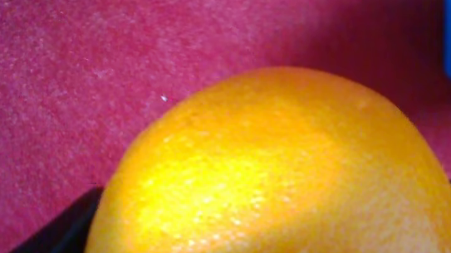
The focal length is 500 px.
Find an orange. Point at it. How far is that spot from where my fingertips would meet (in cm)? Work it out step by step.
Where the fingertips would meet: pixel (274, 217), depth ≈ 12.4 cm
Orange: pixel (284, 178), depth ≈ 7.8 cm
Forward = object depth − fingertip depth = 7.8 − 12.4 = -4.6 cm
Right of the fingertips ≈ 0.0 cm
Down from the fingertips ≈ -1.7 cm
Distance = √(forward² + right² + down²) = √((-4.6)² + 0.0² + (-1.7)²) = 4.9 cm
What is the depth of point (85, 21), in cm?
21.1
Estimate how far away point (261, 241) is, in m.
0.075
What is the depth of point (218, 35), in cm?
21.3
